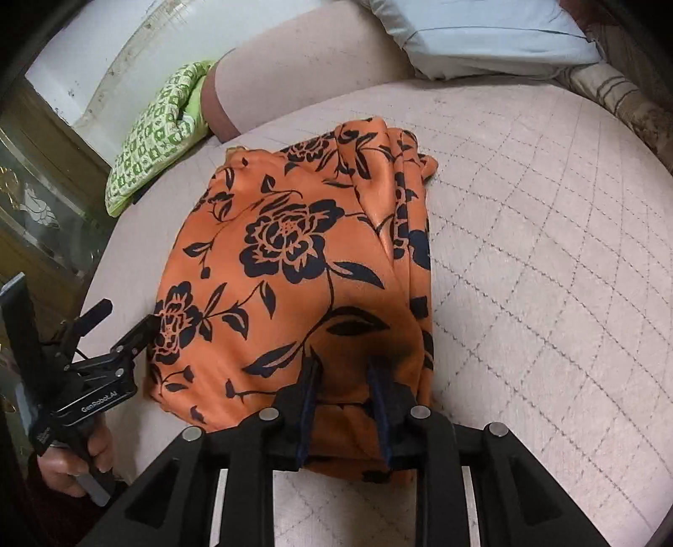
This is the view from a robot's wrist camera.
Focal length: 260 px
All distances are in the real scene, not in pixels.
distance from the spot at pixel x=136, y=233 to the spot at pixel x=484, y=199 is roughly 26 inches
The spot at pixel x=136, y=233 lies at roughly 18 inches from the camera.
From the viewpoint of this photo, the spot at pixel x=441, y=297 is 6 inches away.
The camera is separated from the spot at pixel x=243, y=191 by 9 inches.
